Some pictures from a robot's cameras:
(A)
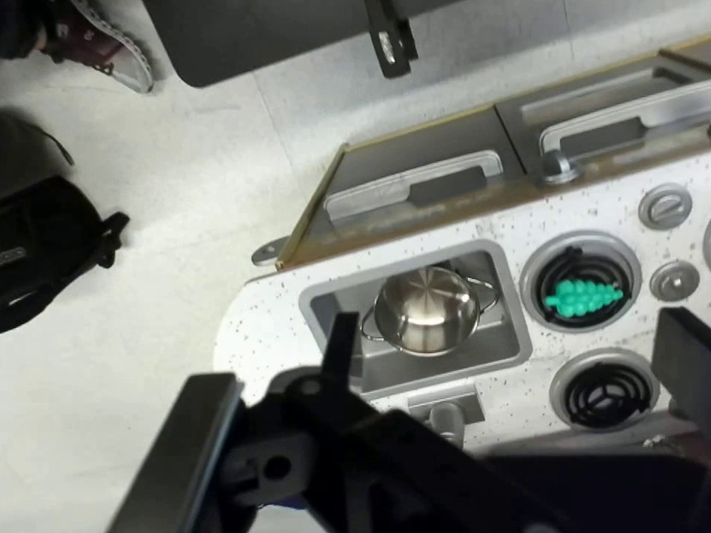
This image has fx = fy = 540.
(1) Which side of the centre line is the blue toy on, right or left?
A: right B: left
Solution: A
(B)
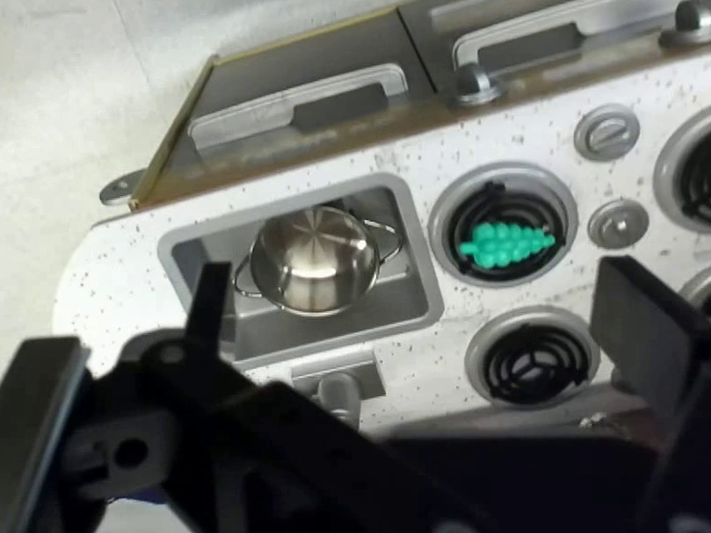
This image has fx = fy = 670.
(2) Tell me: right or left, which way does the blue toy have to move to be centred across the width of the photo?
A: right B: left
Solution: B
